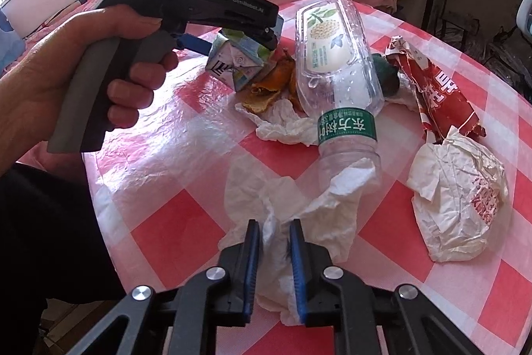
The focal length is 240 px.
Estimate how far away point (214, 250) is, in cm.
12.5
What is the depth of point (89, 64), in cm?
10.3
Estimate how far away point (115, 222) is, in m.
0.134
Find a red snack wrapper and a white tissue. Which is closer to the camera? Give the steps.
Red snack wrapper: at (443, 106), depth ≈ 15.7 cm
White tissue: at (245, 204), depth ≈ 13.4 cm
Depths: 13.4 < 15.7
Answer: white tissue
